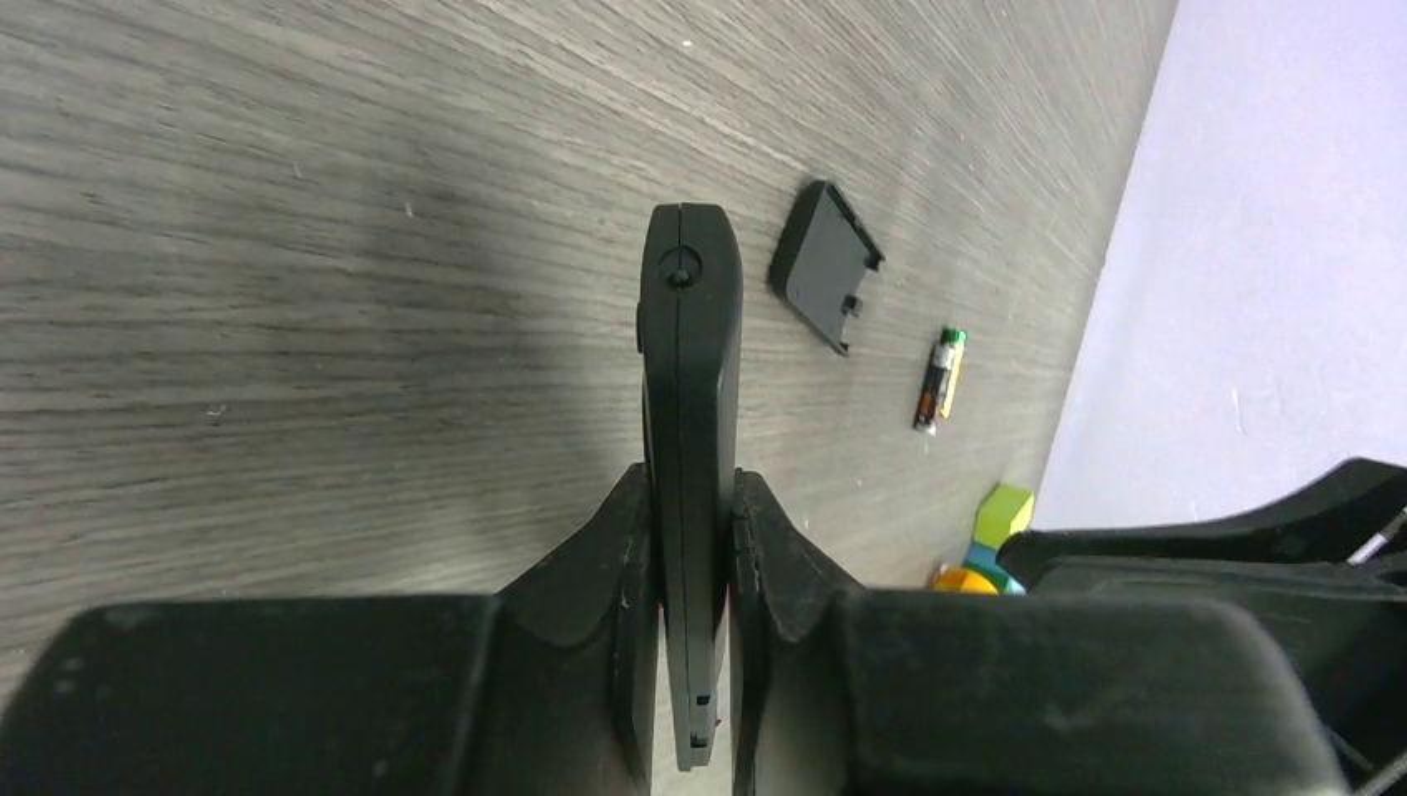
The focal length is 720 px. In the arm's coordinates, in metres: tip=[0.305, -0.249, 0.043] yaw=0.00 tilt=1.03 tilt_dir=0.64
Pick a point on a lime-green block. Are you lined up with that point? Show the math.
Lime-green block: pixel (1004, 514)
Where the gripper would land if lowered vertically: (584, 452)
Error right in the image ≈ 0.374 m
Error up in the image ≈ -0.169 m
Image right, in the arm's axes = (cos(yaw), sin(yaw)) = (cos(0.00), sin(0.00)) = (1.000, 0.000)
Image up, in the arm's axes = (-sin(yaw), cos(yaw)) = (0.000, 1.000)
Move = error right × image right + error up × image up = 0.374 × (1.000, 0.000) + (-0.169) × (0.000, 1.000) = (0.374, -0.169) m
Target = tip + move = (0.305, -0.249) + (0.374, -0.169) = (0.679, -0.418) m
Distance to move = √(0.374² + (-0.169)²) = 0.410 m
Lined up (within 0.02 m)? 0.410 ≥ 0.02, so no
